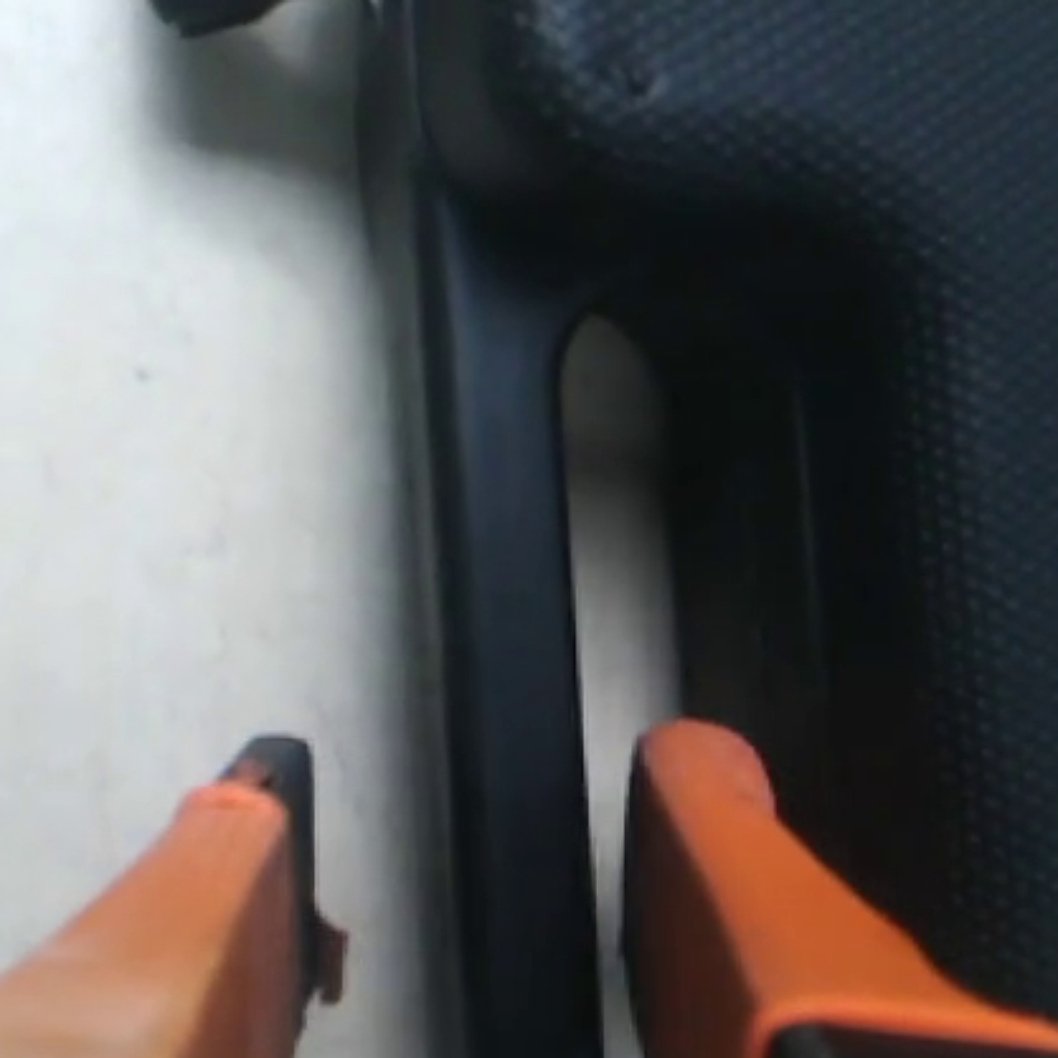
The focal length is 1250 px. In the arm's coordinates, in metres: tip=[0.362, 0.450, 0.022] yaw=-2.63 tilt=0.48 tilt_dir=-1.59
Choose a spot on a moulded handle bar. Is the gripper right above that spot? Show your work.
Moulded handle bar: pixel (503, 569)
Spot straight below the gripper: (476, 822)
Error right in the image ≈ 0.000 m
Error up in the image ≈ 0.024 m
Image right, in the arm's axes = (cos(yaw), sin(yaw)) = (cos(-2.63), sin(-2.63)) = (-0.872, -0.490)
Image up, in the arm's axes = (-sin(yaw), cos(yaw)) = (0.490, -0.872)
Move = error right · image right + error up · image up = 0.000 · (-0.872, -0.490) + 0.024 · (0.490, -0.872) = (0.012, -0.021) m
Target = tip + move = (0.362, 0.450) + (0.012, -0.021) = (0.374, 0.429) m
Distance to move = √(0.012² + (-0.021)²) = 0.024 m
Lined up (within 0.02 m)? 0.024 ≥ 0.02, so no
